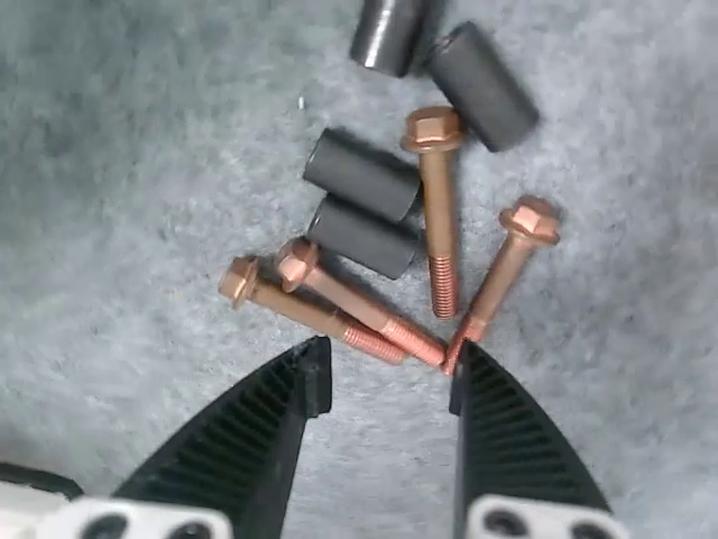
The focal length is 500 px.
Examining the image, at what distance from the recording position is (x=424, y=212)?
6.55 inches

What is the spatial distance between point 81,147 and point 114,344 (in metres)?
0.079

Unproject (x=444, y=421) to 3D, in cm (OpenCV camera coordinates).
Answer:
(3.2, 6.5, 21.8)

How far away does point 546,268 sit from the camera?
0.184 metres

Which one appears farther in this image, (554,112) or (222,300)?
(222,300)

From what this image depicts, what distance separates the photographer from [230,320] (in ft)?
0.646

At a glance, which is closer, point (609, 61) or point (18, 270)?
point (609, 61)

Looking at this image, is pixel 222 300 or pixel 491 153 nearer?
pixel 491 153

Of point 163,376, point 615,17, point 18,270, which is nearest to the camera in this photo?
point 615,17

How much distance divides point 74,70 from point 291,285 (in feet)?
0.308

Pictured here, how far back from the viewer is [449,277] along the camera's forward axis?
6.96 inches

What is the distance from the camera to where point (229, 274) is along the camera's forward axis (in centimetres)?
17.1

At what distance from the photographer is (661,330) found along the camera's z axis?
7.70 inches

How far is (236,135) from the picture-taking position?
16.4 cm

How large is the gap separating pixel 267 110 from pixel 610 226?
0.402 feet

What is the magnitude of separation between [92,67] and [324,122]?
0.238ft

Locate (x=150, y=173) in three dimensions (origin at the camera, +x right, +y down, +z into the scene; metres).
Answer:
(-0.074, -0.032, 0.171)

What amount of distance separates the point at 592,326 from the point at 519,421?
0.114 meters

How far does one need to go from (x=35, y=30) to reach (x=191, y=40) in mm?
47

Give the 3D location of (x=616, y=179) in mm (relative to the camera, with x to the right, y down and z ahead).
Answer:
(82, -30, 169)

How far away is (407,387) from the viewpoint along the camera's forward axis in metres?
0.210

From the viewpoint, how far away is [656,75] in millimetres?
154

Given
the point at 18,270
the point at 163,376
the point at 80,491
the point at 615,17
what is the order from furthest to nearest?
1. the point at 80,491
2. the point at 163,376
3. the point at 18,270
4. the point at 615,17
